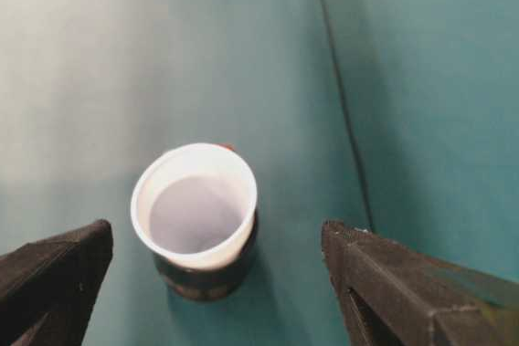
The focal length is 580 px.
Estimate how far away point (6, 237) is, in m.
0.429
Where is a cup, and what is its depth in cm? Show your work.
Pixel: (195, 195)
Endpoints: (194, 143), (194, 298)
Span in pixels = 298 − 143 = 155 px
Physical span ≈ 10.6 cm
Distance = focal length × physical span / span in pixels = 580 × 10.6 / 155 = 39.7 cm
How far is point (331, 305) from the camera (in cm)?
41.0
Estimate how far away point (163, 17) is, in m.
0.536
